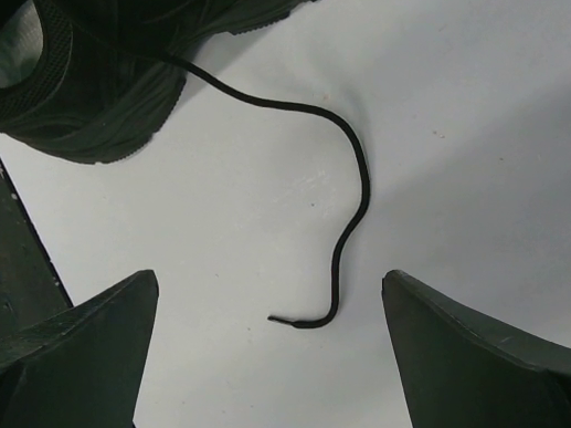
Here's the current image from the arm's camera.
please estimate depth for the spot at (436, 66)
Give it in millimeters. Roughly is fine. Digits only. 207
Estimate, in the real 3D scene, the distance from the spot at (93, 106) to the spot at (84, 147). Give it in millimeters. Roughly is fine. Digits only. 46
Say the depth of the spot at (125, 242). Give it in millimeters. Roughly is fine. Digits only. 298
Which one's nearer, the spot at (67, 150) or the spot at (93, 106)? spot at (93, 106)
In terms of distance from the camera, does the spot at (84, 147) exceed the spot at (16, 171)? (Y/N) N
